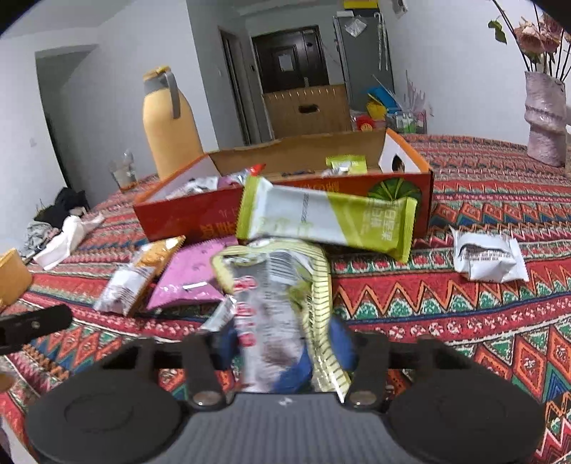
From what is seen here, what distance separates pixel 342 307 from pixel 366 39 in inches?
123.60

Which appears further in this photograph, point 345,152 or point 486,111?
point 486,111

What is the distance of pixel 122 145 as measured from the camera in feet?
8.87

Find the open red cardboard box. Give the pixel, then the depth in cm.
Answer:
[186, 218], 26.9 cm

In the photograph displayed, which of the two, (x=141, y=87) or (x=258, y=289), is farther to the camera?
(x=141, y=87)

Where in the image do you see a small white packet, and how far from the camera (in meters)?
(489,257), 0.166 meters

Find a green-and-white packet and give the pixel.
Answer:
(321, 218)

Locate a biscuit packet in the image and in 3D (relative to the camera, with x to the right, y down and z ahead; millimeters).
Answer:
(125, 286), at (-149, 26, 212)

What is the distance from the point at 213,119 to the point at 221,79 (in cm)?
70.0

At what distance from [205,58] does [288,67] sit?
212.9 cm

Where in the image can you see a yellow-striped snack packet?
(271, 286)

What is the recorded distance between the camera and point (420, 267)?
206 mm

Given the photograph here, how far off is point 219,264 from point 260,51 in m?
5.02

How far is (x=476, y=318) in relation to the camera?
0.15m

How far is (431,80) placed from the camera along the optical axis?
1.29 m

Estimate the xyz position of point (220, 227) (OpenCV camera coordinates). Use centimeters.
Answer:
(-6.9, -3.2, 27.0)

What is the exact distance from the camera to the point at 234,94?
10.070 feet

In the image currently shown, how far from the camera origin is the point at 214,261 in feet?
0.58

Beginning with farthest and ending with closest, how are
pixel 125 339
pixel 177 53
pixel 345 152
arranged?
pixel 177 53 → pixel 345 152 → pixel 125 339

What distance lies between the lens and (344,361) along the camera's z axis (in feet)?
0.31

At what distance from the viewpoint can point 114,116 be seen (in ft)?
8.07

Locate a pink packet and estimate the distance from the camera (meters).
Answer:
(189, 275), 0.223 meters

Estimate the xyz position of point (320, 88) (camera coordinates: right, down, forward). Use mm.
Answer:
(158, -790, 1054)
